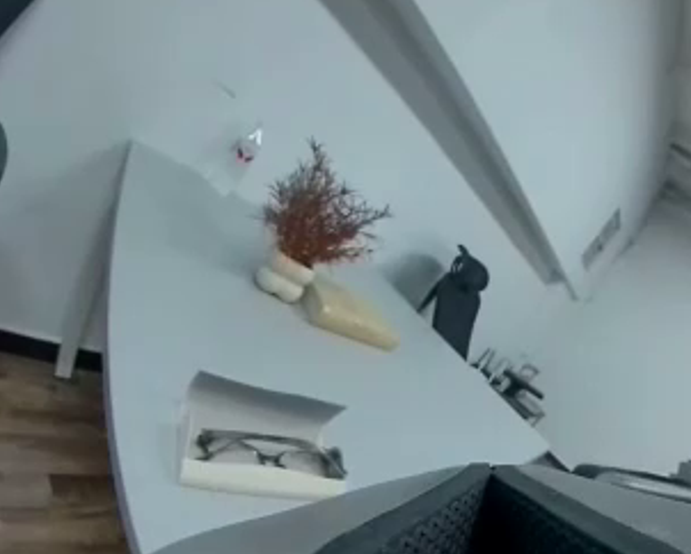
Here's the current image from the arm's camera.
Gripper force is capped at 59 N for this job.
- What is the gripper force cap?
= 59 N
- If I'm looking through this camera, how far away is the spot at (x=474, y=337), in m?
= 2.48
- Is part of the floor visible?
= Yes
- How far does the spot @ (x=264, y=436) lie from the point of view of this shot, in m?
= 0.33
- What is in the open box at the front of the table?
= A pair of glasses
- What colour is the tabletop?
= White
